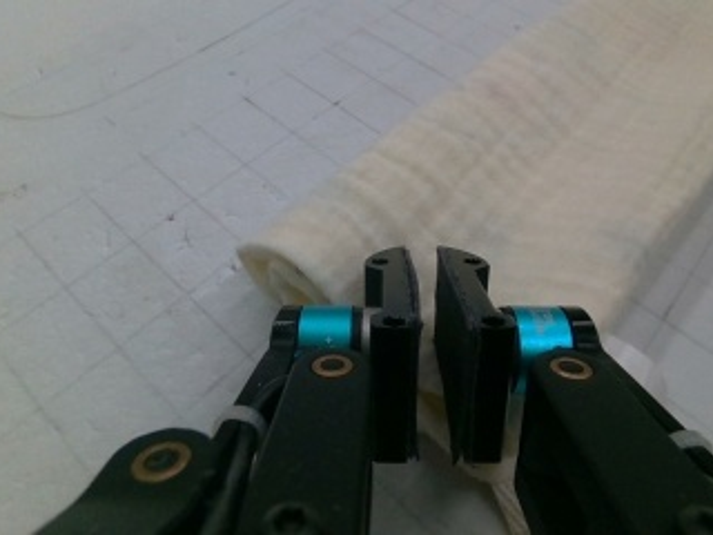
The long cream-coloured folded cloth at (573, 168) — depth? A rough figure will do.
0.14 metres
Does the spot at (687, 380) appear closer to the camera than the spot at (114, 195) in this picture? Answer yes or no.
yes
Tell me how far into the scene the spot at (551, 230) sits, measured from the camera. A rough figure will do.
0.13 metres
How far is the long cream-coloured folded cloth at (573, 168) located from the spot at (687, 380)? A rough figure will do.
0.07 metres
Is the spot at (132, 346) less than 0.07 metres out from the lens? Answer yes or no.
no
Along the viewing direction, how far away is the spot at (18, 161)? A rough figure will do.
0.15 metres
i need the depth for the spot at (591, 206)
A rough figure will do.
0.13 metres
